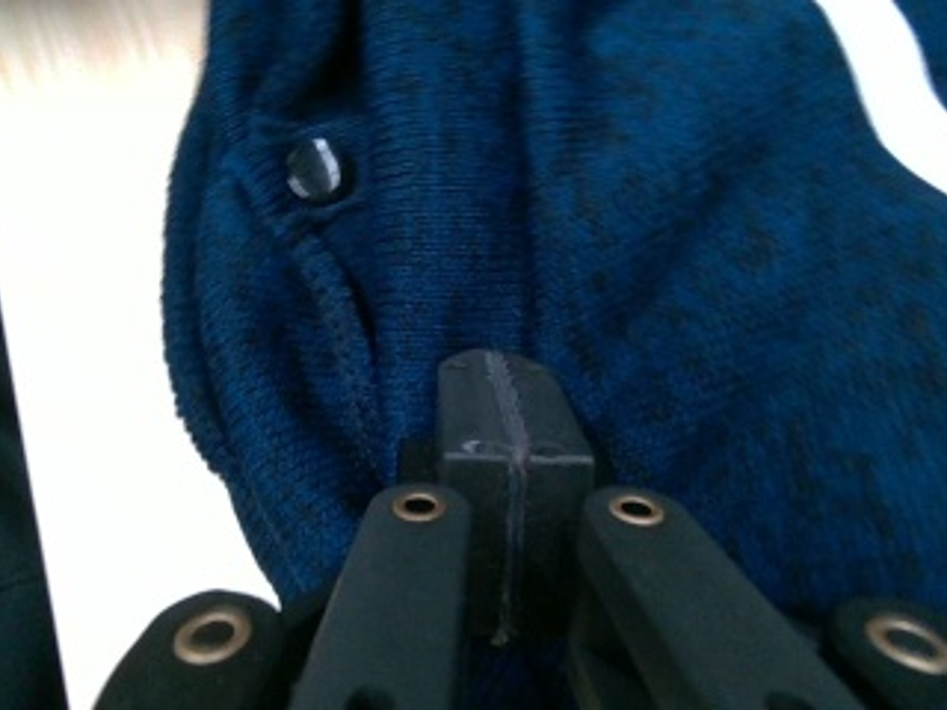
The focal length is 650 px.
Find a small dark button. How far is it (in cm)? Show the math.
Location: (309, 167)
Edges: (291, 171), (344, 171)
Size in the image = 344 - 291 = 53 px
Real size ≈ 1.2 cm
Depth = focal length · real size / size in the image = 650 · 1.2 / 53 = 14.7 cm
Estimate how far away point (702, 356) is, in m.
0.110
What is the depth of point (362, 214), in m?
0.131
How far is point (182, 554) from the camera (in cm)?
12.3
